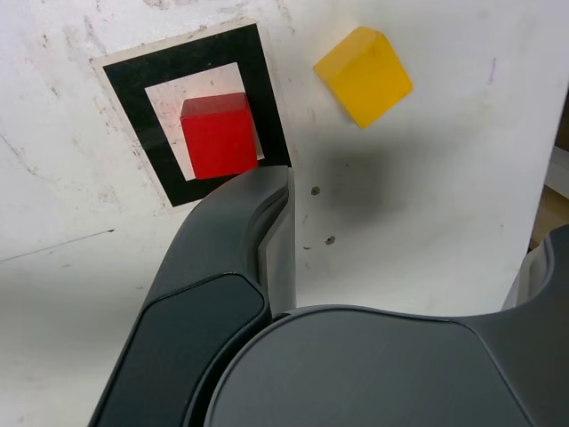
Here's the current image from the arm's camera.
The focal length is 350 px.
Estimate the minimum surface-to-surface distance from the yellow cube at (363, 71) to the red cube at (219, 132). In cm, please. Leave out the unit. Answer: 5
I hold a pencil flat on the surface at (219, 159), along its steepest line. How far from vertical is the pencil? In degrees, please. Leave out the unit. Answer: 88
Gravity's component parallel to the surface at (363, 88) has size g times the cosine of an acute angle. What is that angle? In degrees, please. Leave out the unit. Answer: 88
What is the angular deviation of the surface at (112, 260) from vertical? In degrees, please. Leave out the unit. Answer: 90
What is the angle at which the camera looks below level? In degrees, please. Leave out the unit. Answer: 56
